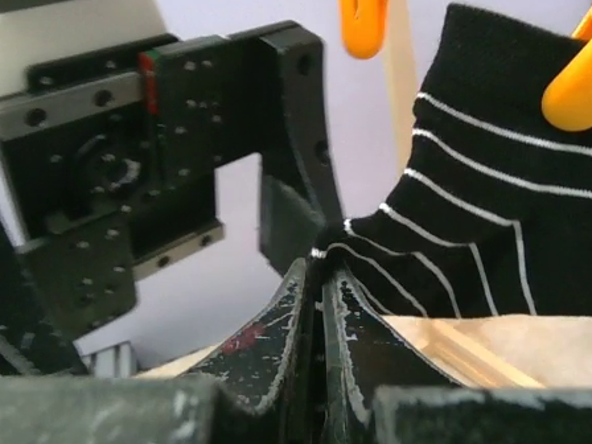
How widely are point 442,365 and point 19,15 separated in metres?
0.539

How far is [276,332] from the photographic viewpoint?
0.096m

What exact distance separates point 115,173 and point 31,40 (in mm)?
50

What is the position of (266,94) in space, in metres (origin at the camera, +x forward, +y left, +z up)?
(0.205, 0.010, 0.046)

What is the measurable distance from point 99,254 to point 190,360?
536 mm

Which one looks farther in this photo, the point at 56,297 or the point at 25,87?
the point at 56,297

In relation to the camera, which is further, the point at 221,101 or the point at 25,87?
the point at 221,101

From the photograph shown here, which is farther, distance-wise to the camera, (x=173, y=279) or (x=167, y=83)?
(x=173, y=279)

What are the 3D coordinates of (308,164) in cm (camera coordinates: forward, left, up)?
(20.7, -0.5, 2.1)

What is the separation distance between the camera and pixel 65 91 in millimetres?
171

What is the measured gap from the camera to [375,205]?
2.504 feet

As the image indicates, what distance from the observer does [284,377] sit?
0.078 meters

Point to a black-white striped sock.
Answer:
(570, 208)

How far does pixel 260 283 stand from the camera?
0.771 m

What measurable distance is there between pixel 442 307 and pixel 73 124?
123 millimetres

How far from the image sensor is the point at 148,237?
224 millimetres

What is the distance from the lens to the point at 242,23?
0.620m

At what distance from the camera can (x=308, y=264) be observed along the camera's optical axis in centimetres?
13.6
